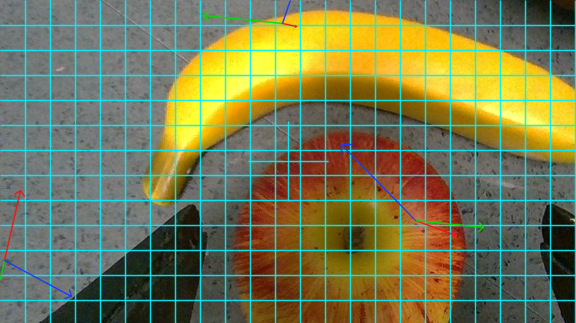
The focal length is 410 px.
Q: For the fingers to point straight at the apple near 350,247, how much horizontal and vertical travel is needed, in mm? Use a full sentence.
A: For a straight-on approach to the apple near 350,247, shift the end effector 3 mm left and 11 mm down.
